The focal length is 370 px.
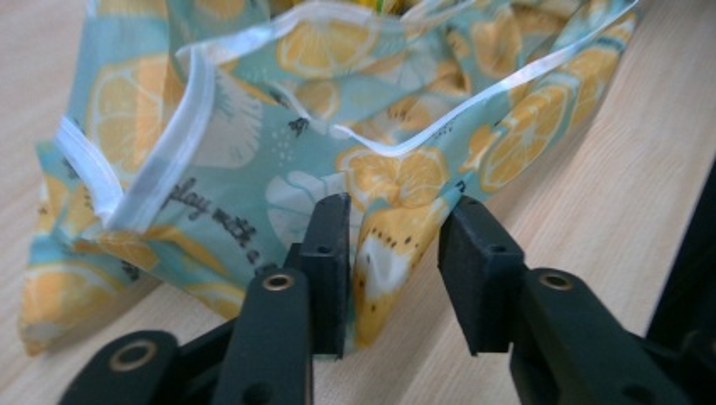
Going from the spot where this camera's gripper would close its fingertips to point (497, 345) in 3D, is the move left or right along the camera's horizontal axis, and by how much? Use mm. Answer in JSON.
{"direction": "right", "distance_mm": 21}

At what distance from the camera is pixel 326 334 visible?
0.079 metres

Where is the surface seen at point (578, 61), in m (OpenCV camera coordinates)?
(0.104, -0.067, 0.172)

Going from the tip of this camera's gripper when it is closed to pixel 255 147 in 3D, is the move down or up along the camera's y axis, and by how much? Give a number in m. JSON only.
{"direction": "up", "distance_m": 0.024}

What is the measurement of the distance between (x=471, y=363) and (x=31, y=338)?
6.14 inches

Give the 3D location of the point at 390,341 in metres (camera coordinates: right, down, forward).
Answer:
(0.013, 0.054, 0.143)

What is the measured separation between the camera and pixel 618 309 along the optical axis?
0.148 meters

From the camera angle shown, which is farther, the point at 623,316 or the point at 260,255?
the point at 623,316

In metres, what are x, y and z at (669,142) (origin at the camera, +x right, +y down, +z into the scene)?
(0.160, -0.031, 0.187)

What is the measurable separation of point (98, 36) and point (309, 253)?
100mm

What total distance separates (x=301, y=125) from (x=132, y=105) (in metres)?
0.052

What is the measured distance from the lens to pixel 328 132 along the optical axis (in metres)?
0.138

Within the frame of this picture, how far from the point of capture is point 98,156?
0.108m

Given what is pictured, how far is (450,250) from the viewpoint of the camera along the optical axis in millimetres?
96

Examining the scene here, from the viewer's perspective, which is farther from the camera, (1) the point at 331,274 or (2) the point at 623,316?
(2) the point at 623,316

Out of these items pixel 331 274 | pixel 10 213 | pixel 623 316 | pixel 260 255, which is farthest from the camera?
pixel 10 213

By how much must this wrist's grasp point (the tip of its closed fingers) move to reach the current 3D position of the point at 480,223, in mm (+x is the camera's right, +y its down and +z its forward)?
(19, -2, -27)

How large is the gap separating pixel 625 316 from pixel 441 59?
14.3cm

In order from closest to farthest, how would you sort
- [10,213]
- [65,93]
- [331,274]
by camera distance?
1. [331,274]
2. [10,213]
3. [65,93]

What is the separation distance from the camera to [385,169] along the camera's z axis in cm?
13.5

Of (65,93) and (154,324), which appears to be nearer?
(154,324)

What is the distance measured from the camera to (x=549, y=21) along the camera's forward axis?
8.38 inches

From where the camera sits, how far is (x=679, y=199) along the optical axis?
0.171 meters

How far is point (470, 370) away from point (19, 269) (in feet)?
0.643

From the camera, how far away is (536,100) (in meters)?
0.158

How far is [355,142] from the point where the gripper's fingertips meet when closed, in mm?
46

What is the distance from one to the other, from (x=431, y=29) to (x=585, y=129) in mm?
96
